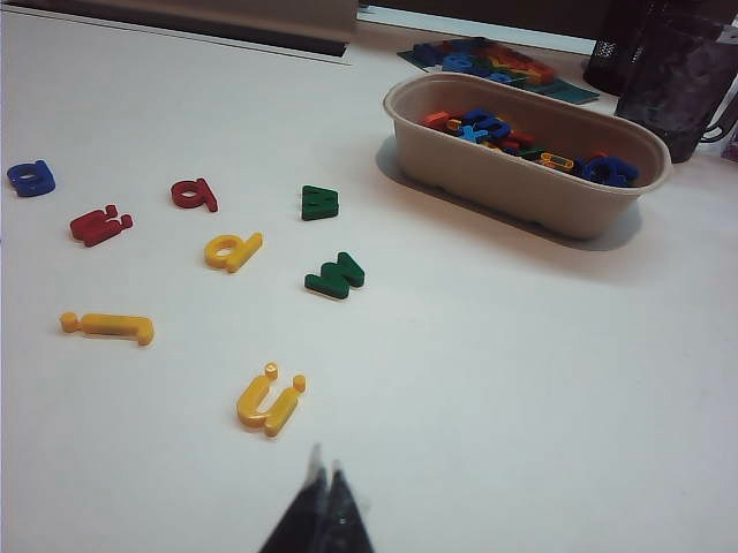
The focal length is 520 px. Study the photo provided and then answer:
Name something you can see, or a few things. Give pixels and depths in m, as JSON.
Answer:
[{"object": "yellow letter", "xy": [269, 401], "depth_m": 0.223}, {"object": "beige tray", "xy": [507, 184], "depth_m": 0.327}]

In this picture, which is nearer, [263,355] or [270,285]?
[263,355]

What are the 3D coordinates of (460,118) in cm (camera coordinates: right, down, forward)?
(6.6, -12.3, 41.1)

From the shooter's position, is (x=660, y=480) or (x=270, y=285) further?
(x=270, y=285)

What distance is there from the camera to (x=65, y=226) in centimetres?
29.6

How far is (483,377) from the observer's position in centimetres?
24.6

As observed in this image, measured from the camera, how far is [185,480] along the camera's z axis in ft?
0.637

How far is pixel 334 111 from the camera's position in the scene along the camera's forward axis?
0.448 m

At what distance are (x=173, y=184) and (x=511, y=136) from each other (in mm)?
239

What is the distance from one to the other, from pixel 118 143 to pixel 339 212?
16.9 centimetres

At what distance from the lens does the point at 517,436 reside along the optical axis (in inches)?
8.82

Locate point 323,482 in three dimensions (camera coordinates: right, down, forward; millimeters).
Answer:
(-9, 36, 91)

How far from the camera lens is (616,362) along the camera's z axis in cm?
26.2

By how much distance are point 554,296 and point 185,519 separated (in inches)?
8.40

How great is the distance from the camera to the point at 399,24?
652 millimetres

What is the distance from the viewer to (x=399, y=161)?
0.375 metres

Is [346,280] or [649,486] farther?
[346,280]

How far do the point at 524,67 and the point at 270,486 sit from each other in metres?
0.497
